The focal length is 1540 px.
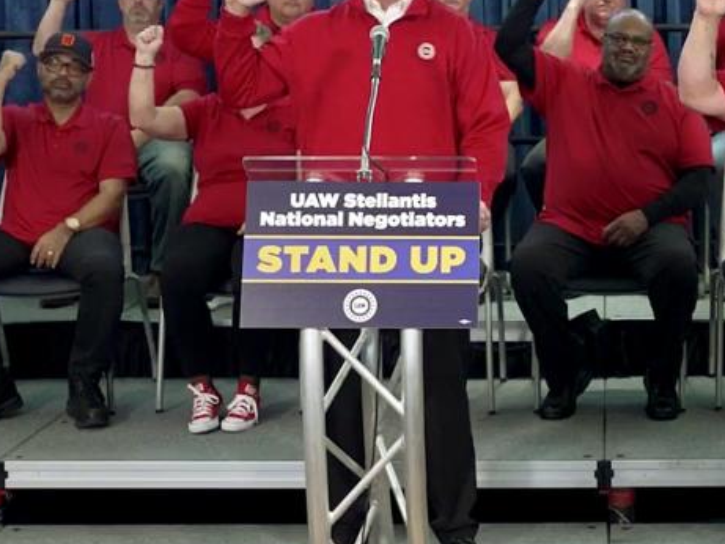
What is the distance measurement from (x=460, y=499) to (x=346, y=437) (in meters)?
0.37

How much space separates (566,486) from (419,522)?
121 cm

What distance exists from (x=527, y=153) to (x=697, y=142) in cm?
119

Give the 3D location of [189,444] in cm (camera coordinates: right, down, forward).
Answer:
(-51, 51, 462)

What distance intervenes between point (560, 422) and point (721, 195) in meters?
1.10

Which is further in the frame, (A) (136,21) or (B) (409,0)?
(A) (136,21)

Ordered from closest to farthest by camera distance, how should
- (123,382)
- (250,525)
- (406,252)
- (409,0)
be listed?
(406,252), (409,0), (250,525), (123,382)

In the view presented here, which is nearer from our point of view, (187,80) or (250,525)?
(250,525)

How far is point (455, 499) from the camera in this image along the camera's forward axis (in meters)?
3.77

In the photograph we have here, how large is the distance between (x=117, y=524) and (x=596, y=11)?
248 cm

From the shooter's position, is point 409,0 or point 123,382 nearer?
point 409,0

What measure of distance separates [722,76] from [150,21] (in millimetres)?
2829

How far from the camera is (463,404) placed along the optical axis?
12.1 ft

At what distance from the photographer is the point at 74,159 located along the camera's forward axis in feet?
16.9

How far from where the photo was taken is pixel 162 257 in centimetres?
517

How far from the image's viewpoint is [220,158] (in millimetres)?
5012

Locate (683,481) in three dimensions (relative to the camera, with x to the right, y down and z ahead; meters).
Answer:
(0.89, 0.58, 4.22)

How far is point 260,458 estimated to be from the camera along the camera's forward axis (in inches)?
174

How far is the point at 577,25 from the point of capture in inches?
221

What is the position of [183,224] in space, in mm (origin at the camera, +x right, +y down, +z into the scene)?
(-572, -154, 4983)

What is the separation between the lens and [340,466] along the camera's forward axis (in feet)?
11.9

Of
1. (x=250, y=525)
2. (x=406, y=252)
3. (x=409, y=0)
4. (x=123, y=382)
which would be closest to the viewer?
(x=406, y=252)

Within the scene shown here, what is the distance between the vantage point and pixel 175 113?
5005 millimetres
